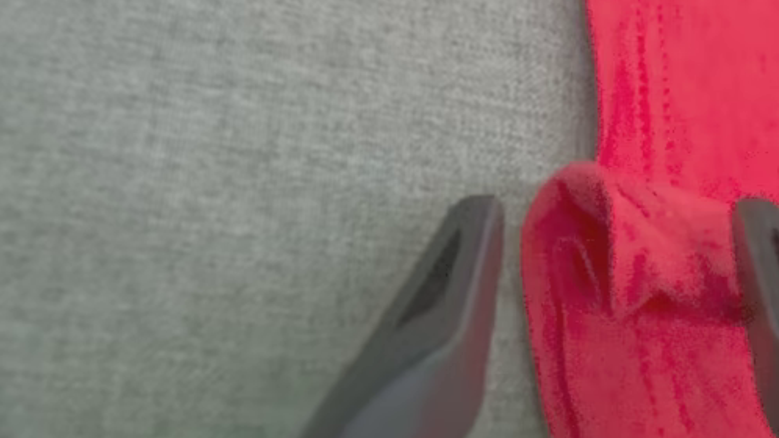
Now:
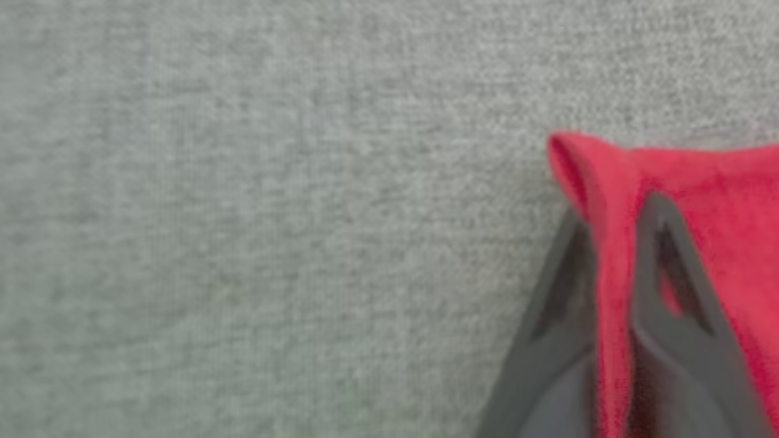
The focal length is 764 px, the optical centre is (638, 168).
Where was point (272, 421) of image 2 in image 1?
out of view
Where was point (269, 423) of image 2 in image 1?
out of view
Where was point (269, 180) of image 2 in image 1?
out of view
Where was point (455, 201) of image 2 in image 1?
out of view
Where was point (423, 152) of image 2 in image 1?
out of view
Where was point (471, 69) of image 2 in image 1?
out of view
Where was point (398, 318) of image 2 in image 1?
out of view
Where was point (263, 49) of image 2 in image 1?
out of view
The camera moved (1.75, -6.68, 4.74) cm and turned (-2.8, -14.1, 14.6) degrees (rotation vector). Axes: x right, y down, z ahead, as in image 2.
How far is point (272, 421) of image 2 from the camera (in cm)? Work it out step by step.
Same point in image 1: out of view, so can't triangulate
Depth by eye ≈ 8.4 cm
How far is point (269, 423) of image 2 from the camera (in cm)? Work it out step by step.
Same point in image 1: out of view, so can't triangulate
Depth by eye ≈ 8.4 cm
